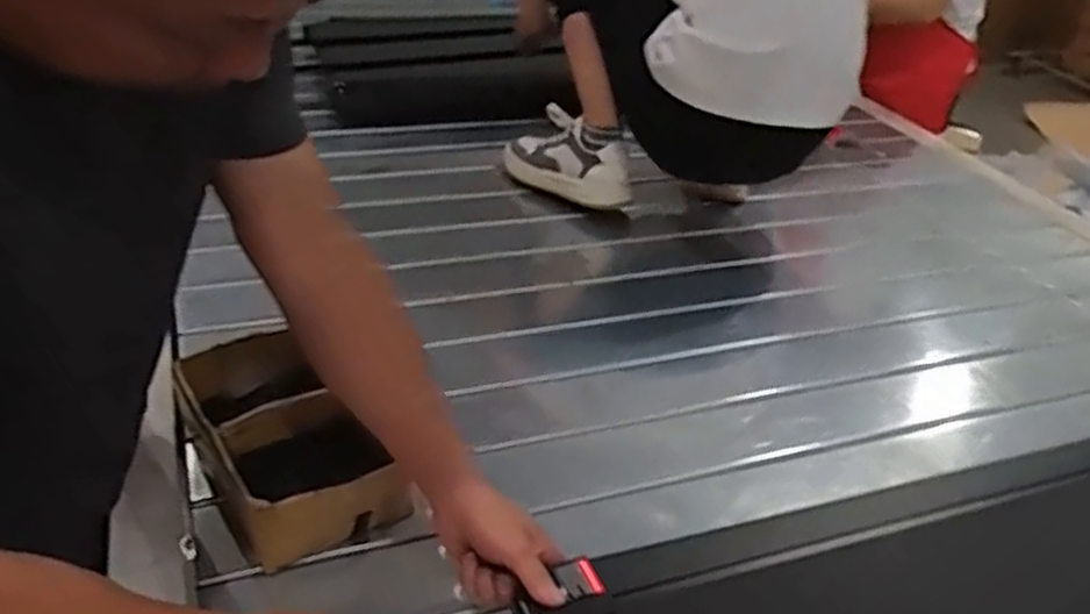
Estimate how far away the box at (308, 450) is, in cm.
90.8
